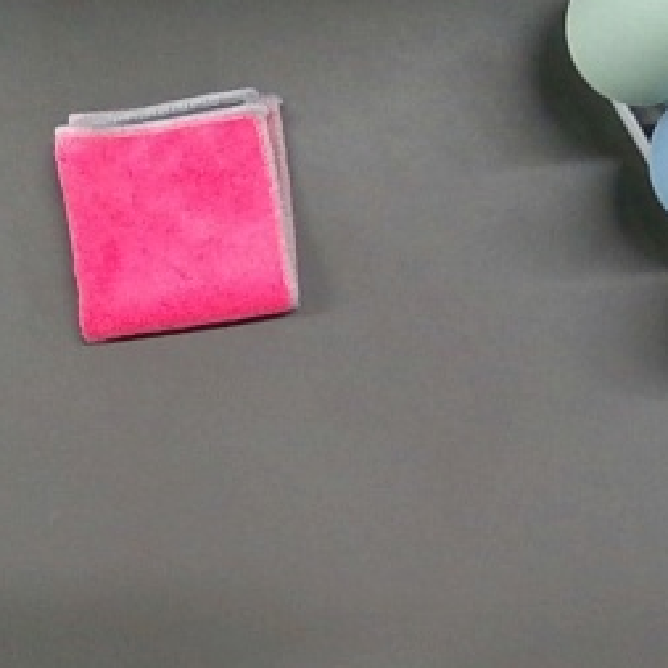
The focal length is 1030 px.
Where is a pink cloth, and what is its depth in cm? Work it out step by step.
Pixel: (178, 204)
Endpoints: (164, 107), (195, 326)
Size in pixels = sqrt((195 - 164)^2 + (326 - 107)^2) = 221 px
True size: about 12.0 cm
Depth = focal length * true size / size in pixels = 1030 * 12.0 / 221 = 55.9 cm
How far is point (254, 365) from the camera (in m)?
0.58
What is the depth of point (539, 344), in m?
0.58
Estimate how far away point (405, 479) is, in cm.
59.3
